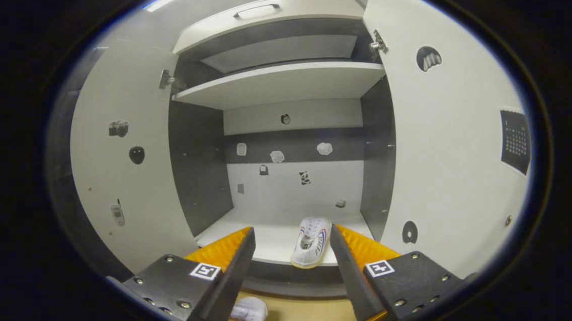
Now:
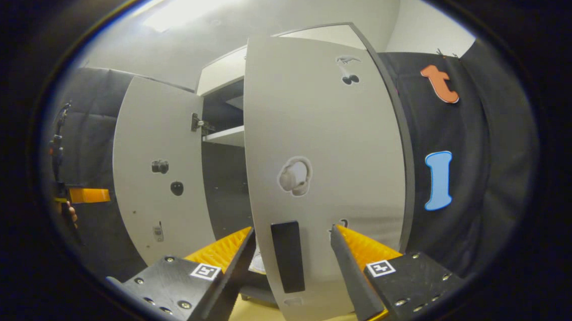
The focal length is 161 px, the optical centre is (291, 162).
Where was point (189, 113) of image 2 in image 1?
[160, 69]
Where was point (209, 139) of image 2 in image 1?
[177, 98]
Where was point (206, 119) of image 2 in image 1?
[178, 76]
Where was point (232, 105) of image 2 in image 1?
[206, 64]
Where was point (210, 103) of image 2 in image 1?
[184, 60]
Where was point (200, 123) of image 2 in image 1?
[171, 80]
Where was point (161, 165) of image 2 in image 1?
[119, 127]
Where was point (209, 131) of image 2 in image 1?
[179, 89]
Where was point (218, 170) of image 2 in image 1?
[186, 133]
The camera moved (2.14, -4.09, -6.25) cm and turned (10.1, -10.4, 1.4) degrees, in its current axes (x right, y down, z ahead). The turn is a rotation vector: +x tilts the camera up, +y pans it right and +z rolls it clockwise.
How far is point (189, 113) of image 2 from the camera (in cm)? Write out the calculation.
In image 1: (160, 69)
Lens distortion: too large to triangulate
Depth by eye ≈ 38.9 cm
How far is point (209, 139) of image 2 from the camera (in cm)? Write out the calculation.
In image 1: (177, 98)
Lens distortion: too large to triangulate
Depth by eye ≈ 44.8 cm
